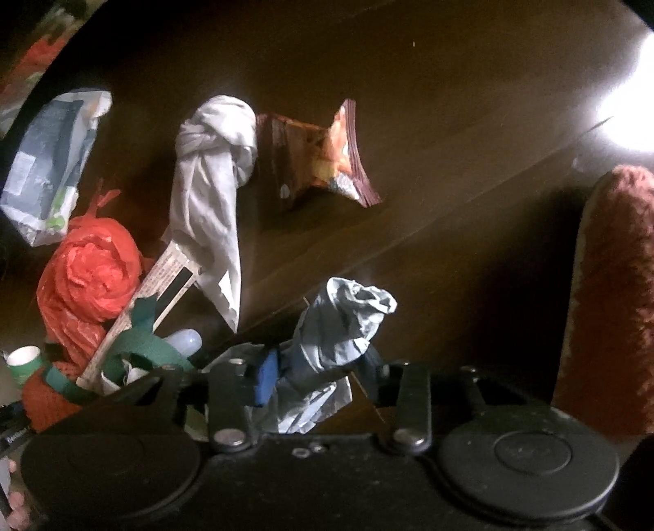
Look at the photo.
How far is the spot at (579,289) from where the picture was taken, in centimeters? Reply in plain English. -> The depth at the spot at (579,289) is 15 cm.
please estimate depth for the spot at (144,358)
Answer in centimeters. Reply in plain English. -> The spot at (144,358) has a depth from the camera of 14 cm.
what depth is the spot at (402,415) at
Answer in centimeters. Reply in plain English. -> From the lens, the spot at (402,415) is about 6 cm away.
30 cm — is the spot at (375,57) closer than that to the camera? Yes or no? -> Yes.
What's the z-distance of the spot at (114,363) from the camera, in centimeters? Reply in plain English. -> The distance between the lens and the spot at (114,363) is 14 cm.
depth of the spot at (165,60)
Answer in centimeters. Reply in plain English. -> In camera coordinates, the spot at (165,60) has a depth of 15 cm.
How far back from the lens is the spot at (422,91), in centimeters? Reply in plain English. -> Seen from the camera, the spot at (422,91) lies at a depth of 14 cm.
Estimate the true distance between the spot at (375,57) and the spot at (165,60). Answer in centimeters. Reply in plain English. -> The direct distance between the spot at (375,57) and the spot at (165,60) works out to 14 cm.
